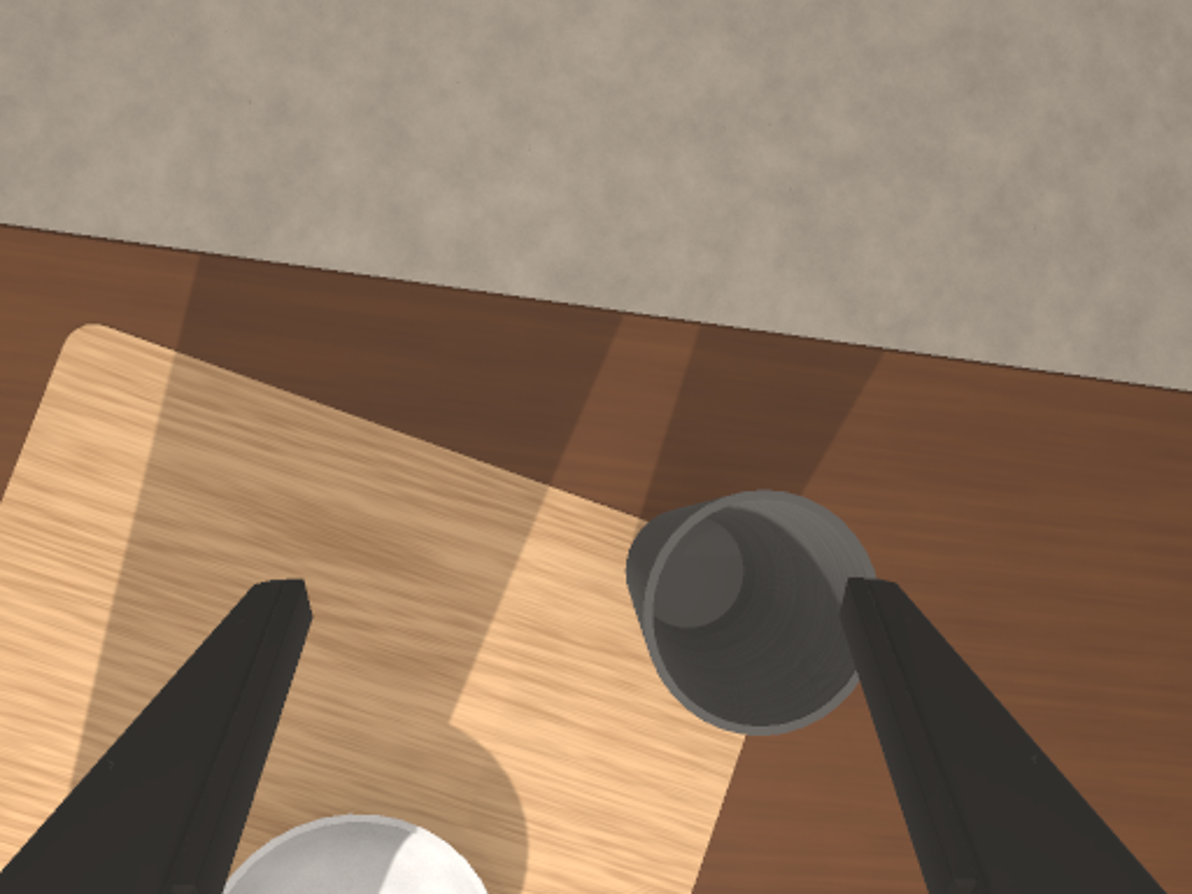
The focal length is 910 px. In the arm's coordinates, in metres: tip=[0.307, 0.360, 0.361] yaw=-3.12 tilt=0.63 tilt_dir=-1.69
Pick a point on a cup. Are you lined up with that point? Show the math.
Cup: pixel (748, 608)
Going straight down, the gripper lands at: (509, 497)
Error right in the picture ≈ 0.100 m
Error up in the picture ≈ -0.046 m
Picture right, in the arm's axes = (cos(yaw), sin(yaw)) = (cos(-3.12), sin(-3.12)) = (-1.000, -0.022)
Picture up, in the arm's axes = (-sin(yaw), cos(yaw)) = (0.022, -1.000)
Move = error right × picture right + error up × picture up = 0.100 × (-1.000, -0.022) + (-0.046) × (0.022, -1.000) = (-0.101, 0.044) m
Goal = tip + move = (0.307, 0.360) + (-0.101, 0.044) = (0.206, 0.404) m
Length of the move = √((-0.101)² + 0.044²) = 0.110 m
Lined up (within 0.02 m)? 0.110 ≥ 0.02, so no
